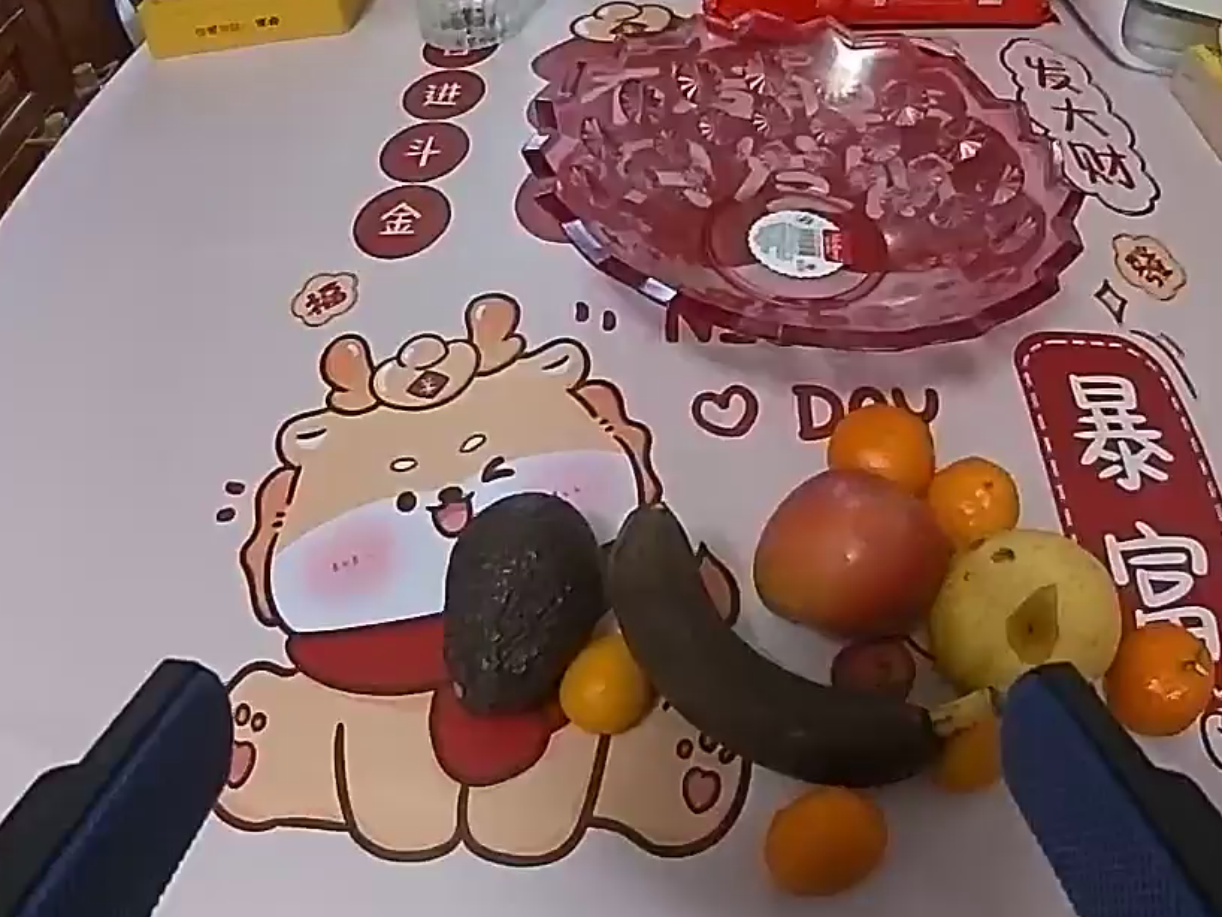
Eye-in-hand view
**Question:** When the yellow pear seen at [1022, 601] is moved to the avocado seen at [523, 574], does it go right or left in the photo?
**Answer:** Left.

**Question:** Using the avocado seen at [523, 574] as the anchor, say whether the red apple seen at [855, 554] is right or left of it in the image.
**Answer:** Right.

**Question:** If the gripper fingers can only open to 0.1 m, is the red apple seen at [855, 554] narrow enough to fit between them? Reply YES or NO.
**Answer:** YES.

